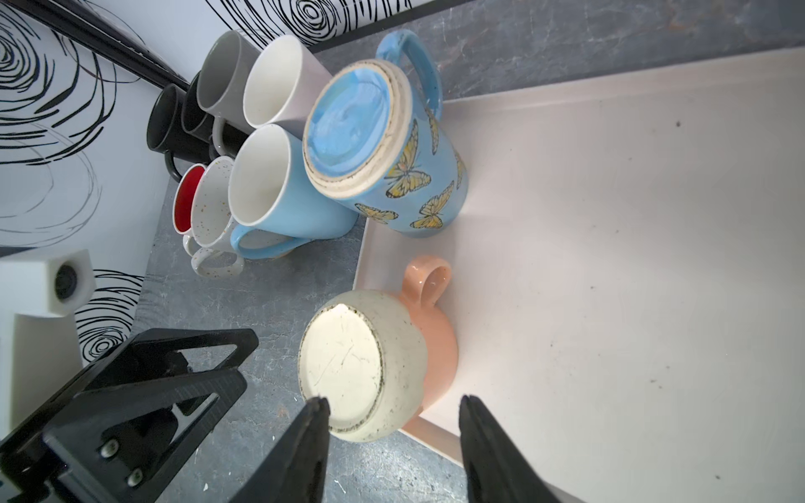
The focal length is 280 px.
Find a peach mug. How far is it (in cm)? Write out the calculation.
Position in the image: (378, 348)
Endpoints: (356, 290), (417, 415)
Size in pixels = sqrt((417 - 356)^2 + (415 - 290)^2) = 139 px
Actual size: about 8.3 cm
Depth = focal length * actual size / size in pixels = 280 * 8.3 / 139 = 16.7 cm
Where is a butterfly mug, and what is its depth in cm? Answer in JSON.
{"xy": [384, 163], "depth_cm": 15.4}
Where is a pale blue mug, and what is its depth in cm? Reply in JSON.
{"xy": [303, 213], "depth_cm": 23.7}
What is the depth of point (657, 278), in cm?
17.1
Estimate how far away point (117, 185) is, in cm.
57.7
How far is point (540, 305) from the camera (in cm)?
20.1
